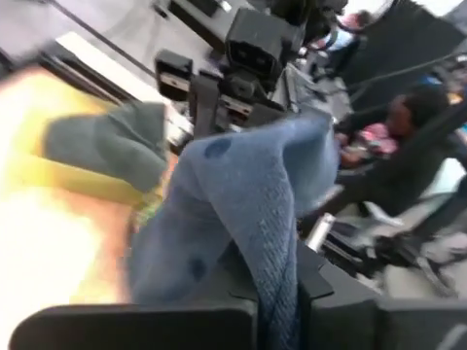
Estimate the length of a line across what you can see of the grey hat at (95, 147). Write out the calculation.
Physical size ~ 19.8 cm
Edge pixels: (42, 147), (166, 147)
Apparent size = 166 - 42 = 124 px
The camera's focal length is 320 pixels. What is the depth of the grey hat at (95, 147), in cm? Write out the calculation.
Distance from the camera = focal length * physical size / apparent size = 320 * 19.8 / 124 = 51.1 cm
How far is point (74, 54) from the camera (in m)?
0.713
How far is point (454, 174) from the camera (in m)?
1.605
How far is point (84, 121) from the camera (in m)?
0.526
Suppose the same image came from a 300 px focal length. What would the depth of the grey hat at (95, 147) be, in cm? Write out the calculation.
Distance from the camera = focal length * physical size / apparent size = 300 * 19.8 / 124 = 47.9 cm
